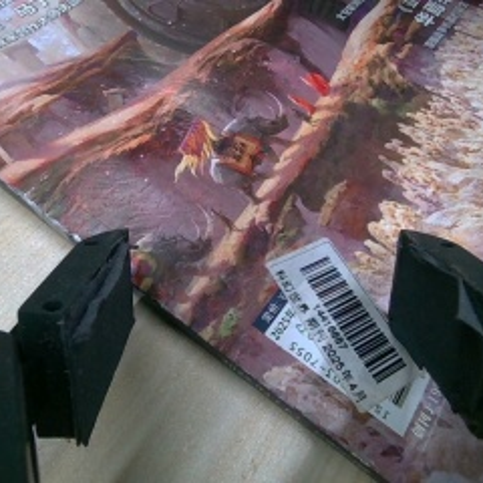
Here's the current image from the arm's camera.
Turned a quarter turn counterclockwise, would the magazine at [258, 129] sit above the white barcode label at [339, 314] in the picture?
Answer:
No
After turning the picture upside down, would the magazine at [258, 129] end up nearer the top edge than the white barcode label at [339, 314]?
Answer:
No
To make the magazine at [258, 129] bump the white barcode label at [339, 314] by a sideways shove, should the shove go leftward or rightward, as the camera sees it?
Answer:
Rightward
